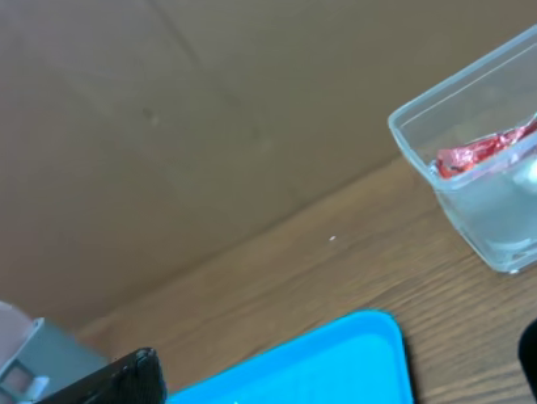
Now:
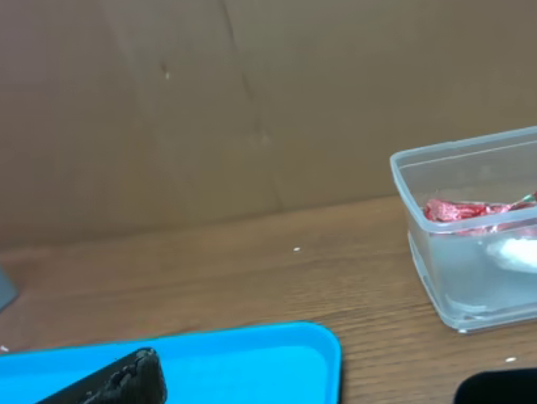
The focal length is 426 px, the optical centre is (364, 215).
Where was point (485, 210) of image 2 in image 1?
[499, 141]
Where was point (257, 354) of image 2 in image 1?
[325, 355]
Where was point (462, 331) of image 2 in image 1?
[514, 271]
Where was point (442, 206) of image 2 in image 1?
[453, 153]
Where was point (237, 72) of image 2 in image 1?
[214, 89]
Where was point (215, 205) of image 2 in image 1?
[245, 220]
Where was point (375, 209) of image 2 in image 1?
[394, 171]
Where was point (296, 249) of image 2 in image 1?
[332, 239]
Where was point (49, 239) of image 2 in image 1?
[115, 302]
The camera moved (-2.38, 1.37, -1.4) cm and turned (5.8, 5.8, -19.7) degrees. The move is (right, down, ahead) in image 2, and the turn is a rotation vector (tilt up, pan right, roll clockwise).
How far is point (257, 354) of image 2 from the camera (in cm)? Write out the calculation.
Same point in image 1: (325, 355)
Lens distortion: small
Without the rotation = (325, 355) rotated by (-5.8, -5.8, 19.7) degrees = (224, 377)
Shift in x = 224 − 257 = -33 px
Pixels from centre = 224 − 364 = -140 px
Depth = (focal length × move right − pixels from centre × move ahead) ÷ shift = (426 × (-2.38) − (-140) × (-1.4)) ÷ (-33) = (-1013.88 − 196) ÷ (-33) = -1209.88 ÷ (-33) = 36.7 cm
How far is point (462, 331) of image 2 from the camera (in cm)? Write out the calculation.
Same point in image 1: (514, 271)
Lens distortion: small
Without the rotation = (514, 271) rotated by (-5.8, -5.8, 19.7) degrees = (436, 353)
Shift in x = 436 − 462 = -26 px
Pixels from centre = 436 − 364 = 72 px
Depth = (focal length × move right − pixels from centre × move ahead) ÷ shift = (426 × (-2.38) − 72 × (-1.4)) ÷ (-26) = (-1013.88 − (-100.8)) ÷ (-26) = -913.08 ÷ (-26) = 35.1 cm
